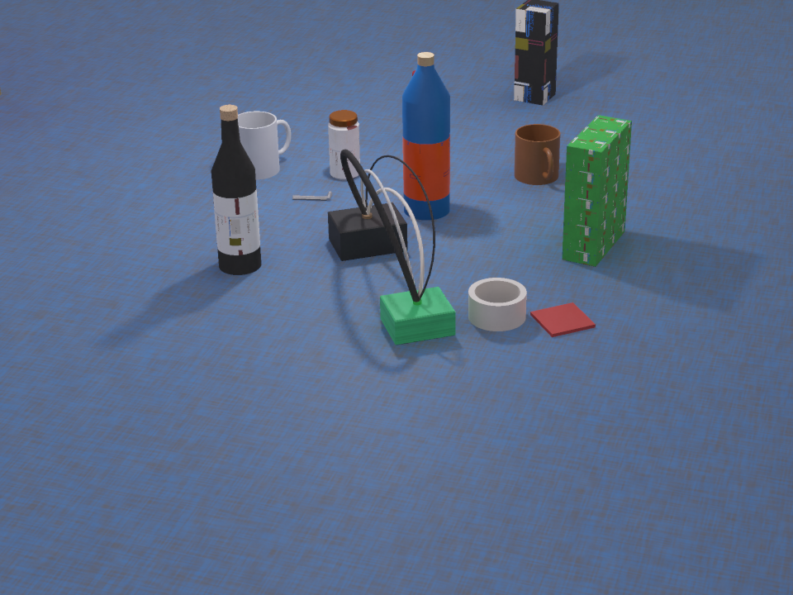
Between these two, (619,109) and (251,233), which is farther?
(619,109)

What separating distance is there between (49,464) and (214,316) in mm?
464

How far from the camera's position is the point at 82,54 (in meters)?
3.695

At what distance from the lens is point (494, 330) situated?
253.2 cm

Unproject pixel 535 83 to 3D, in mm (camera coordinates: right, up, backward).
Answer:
(304, 466, -3356)

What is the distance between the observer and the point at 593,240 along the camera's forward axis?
2697mm

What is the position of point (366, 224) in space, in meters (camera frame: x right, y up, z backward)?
(-0.054, 0.131, -2.750)

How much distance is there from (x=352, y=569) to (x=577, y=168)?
3.075 ft

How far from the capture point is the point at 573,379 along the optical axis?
2399mm

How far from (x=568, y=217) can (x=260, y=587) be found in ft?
3.295

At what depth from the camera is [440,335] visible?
2512 millimetres

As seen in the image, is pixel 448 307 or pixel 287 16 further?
pixel 287 16

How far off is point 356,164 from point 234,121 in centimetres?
22.4

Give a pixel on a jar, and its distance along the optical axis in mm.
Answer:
[343,140], 3002 mm

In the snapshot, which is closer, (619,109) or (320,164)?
(320,164)

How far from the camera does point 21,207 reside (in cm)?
297.0

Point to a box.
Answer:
(536, 51)

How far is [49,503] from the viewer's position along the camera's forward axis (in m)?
2.142

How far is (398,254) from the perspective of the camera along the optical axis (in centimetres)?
249.4
